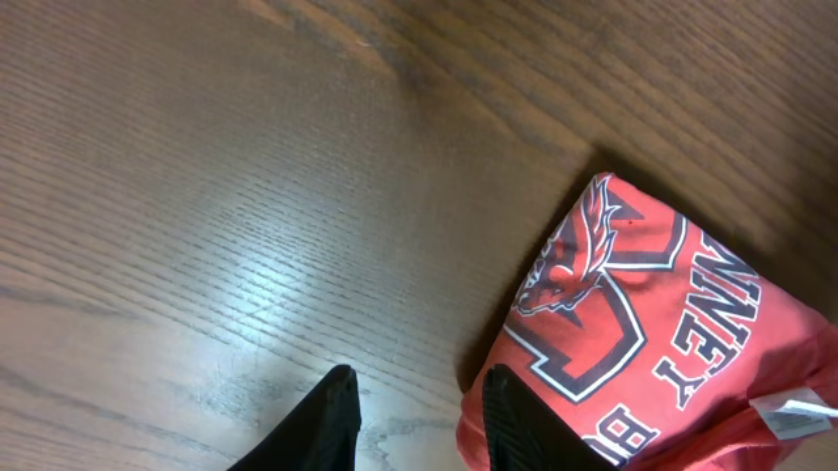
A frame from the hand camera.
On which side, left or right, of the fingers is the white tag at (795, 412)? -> right
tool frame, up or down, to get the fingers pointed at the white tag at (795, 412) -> down
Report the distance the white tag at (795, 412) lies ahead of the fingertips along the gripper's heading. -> about 4.2 in
